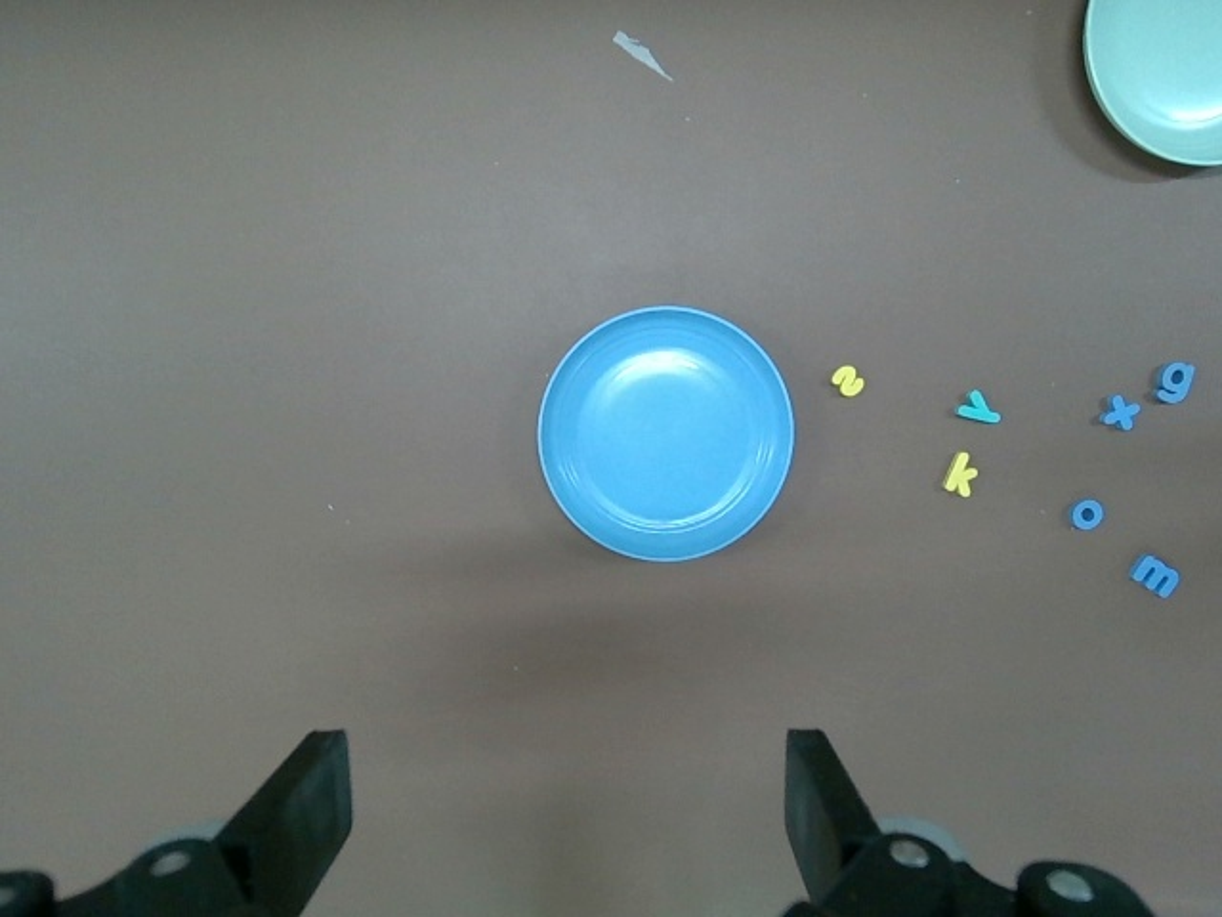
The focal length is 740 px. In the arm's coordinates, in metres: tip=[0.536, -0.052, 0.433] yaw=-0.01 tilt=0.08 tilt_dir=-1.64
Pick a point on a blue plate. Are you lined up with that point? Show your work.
Blue plate: pixel (663, 415)
Where the gripper would land: (606, 457)
Gap right in the image ~ 0.046 m
Gap up in the image ~ 0.031 m
Image right, in the arm's axes = (cos(yaw), sin(yaw)) = (cos(-0.01), sin(-0.01)) = (1.000, -0.010)
Image up, in the arm's axes = (-sin(yaw), cos(yaw)) = (0.010, 1.000)
Move = gap right * image right + gap up * image up = 0.046 * (1.000, -0.010) + 0.031 * (0.010, 1.000) = (0.046, 0.031) m
Target = tip + move = (0.536, -0.052) + (0.046, 0.031) = (0.582, -0.021) m
Length of the move = sqrt(0.046**2 + 0.031**2) = 0.055 m
Lined up (within 0.02 m)? 0.055 >= 0.02, so no
